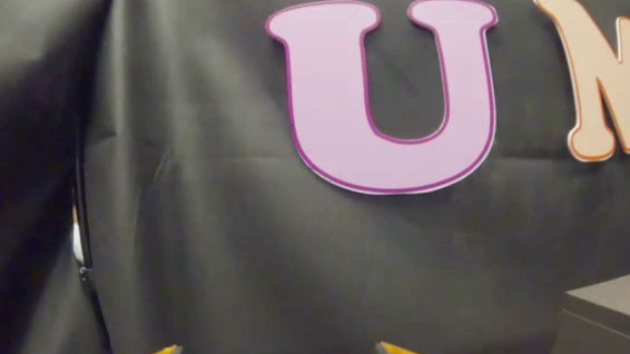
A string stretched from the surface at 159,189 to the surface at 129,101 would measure 13.1 cm.
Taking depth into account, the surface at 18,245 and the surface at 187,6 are 42.9 cm apart.
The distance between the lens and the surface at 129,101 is 38.5 cm.
